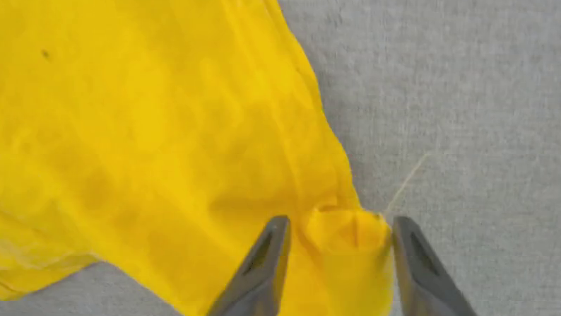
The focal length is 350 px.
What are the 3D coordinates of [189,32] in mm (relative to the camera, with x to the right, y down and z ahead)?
(-34, -48, 145)

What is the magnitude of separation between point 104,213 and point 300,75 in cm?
9.6

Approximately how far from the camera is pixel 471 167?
133 mm

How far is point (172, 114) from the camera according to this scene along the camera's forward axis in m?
0.144

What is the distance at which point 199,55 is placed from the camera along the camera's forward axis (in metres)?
0.145

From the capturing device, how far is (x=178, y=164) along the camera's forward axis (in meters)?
0.145

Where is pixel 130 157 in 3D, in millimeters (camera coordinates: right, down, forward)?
(-60, 0, 153)

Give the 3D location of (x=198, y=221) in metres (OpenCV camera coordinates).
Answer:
(-0.032, 0.026, 0.145)

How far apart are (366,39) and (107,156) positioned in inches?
4.57

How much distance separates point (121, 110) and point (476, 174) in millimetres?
147

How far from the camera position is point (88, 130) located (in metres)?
0.158

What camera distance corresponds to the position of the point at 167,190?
0.149 metres

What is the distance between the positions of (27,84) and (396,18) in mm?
153

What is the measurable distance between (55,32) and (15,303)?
144 millimetres

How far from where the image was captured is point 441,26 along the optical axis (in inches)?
5.18

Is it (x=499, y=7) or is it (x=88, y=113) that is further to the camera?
(x=88, y=113)

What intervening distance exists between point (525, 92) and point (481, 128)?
0.022m

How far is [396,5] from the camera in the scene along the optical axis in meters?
0.135

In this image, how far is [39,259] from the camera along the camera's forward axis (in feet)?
0.568
